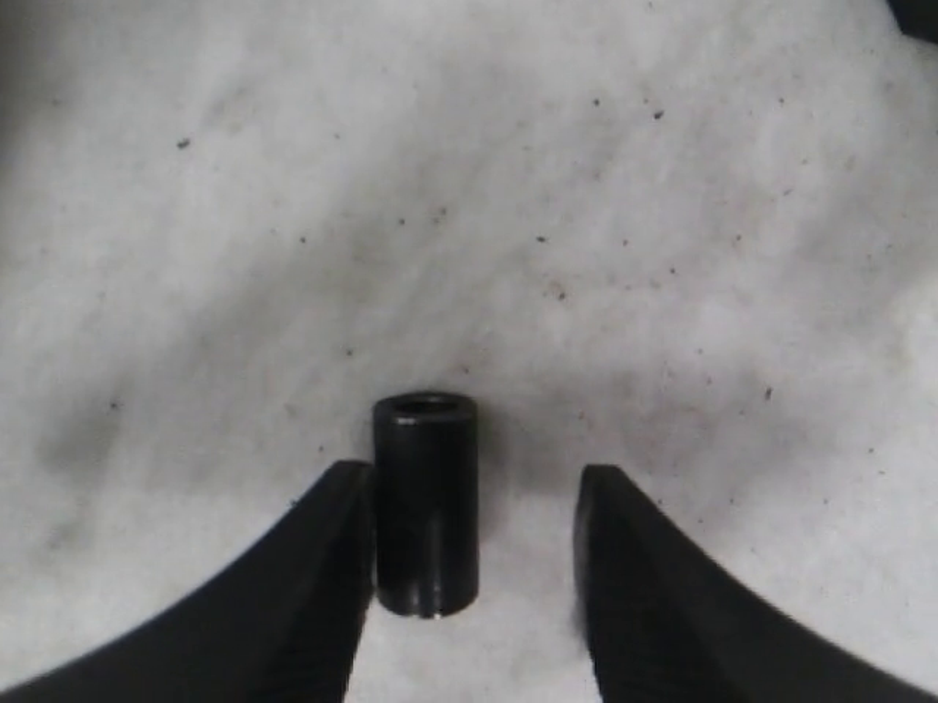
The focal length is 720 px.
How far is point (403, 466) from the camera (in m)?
0.11
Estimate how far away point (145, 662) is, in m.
0.06
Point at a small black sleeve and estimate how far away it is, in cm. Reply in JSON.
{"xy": [427, 504], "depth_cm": 11.4}
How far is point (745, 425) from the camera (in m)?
0.14
